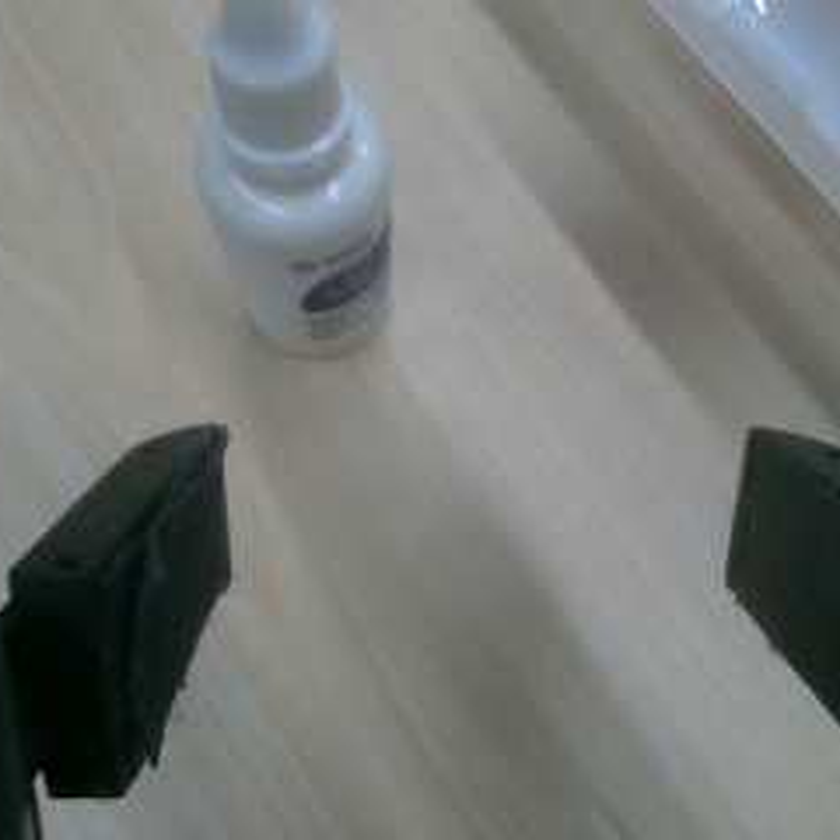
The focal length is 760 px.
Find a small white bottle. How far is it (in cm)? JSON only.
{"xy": [292, 162], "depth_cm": 10.6}
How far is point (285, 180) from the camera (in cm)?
10.8
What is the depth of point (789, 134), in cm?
18.0
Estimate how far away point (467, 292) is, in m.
0.166
